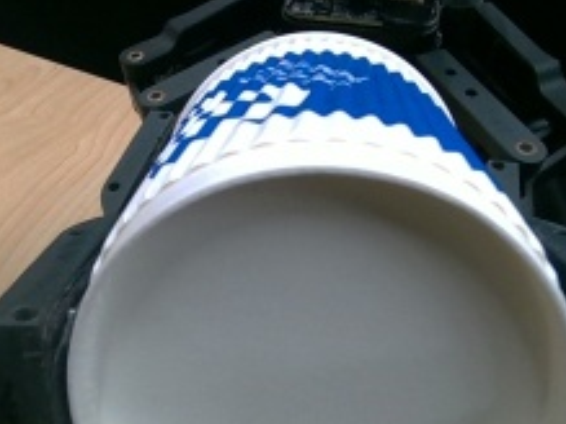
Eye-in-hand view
The depth of pixel 365,308 is 2.7 inches.
Measured from the camera, the farther of the cup at 314,337 and pixel 556,84 is pixel 556,84.
Pixel 445,239 has a depth from the camera of 2.6 inches.
Of pixel 133,73 and pixel 474,316, the one farther from the camera is pixel 133,73.
The straight-line distance between the cup at 314,337 and pixel 556,84 is 4.7 inches.
